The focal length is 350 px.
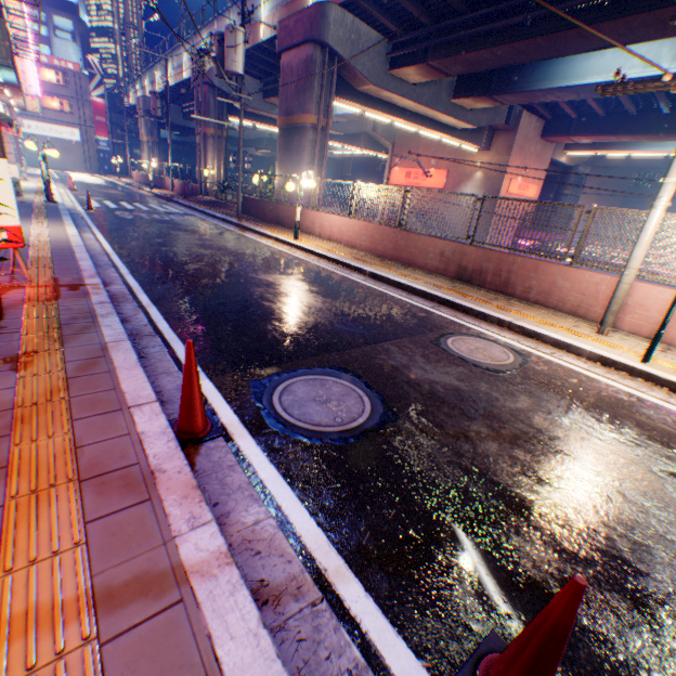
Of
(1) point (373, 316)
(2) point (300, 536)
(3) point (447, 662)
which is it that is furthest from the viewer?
(1) point (373, 316)

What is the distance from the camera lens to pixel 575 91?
54.7 ft

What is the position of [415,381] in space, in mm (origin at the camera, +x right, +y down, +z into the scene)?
(980, 555, 4389)

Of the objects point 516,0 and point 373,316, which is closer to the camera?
point 373,316

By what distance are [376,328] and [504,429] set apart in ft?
9.18

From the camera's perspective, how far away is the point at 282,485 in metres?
2.60

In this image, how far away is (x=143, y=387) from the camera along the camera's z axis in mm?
3152

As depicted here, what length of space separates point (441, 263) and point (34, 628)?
1014 centimetres

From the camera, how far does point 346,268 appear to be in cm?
1035

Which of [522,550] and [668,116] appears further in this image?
[668,116]

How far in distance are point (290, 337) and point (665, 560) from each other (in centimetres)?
434

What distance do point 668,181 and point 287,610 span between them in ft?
25.9

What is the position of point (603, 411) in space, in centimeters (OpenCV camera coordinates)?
(331, 91, 433)

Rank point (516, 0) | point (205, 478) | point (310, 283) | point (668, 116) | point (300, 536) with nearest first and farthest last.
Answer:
point (300, 536), point (205, 478), point (310, 283), point (516, 0), point (668, 116)

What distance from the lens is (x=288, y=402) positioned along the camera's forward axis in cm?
361

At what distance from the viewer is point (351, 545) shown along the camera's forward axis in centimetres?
223

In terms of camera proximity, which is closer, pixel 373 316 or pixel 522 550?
pixel 522 550

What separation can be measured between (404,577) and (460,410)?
2.17 metres

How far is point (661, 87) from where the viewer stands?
5.70 meters

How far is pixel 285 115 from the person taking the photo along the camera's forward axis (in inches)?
706

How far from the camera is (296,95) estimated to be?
1697 cm

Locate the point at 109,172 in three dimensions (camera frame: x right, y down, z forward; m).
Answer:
(-33.87, -24.54, 51.25)

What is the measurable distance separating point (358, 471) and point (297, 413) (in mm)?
908
